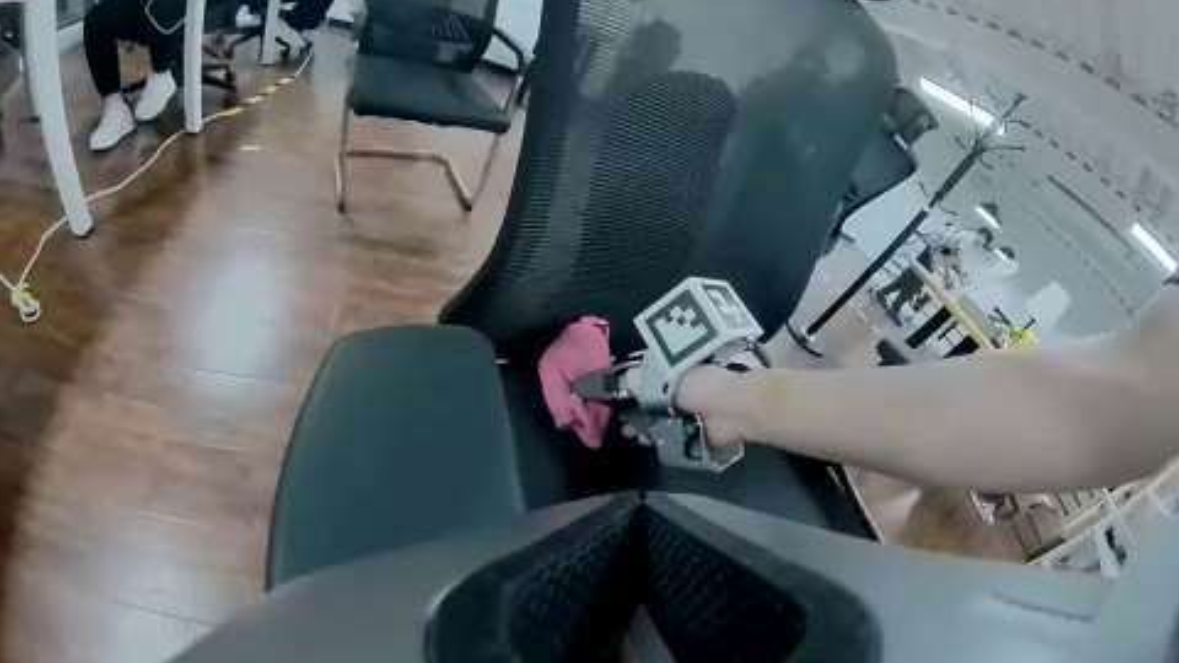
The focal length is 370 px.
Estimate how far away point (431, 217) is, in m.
1.188
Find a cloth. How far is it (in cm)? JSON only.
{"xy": [571, 369], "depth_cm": 38.5}
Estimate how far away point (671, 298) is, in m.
0.315
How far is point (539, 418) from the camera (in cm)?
35.8
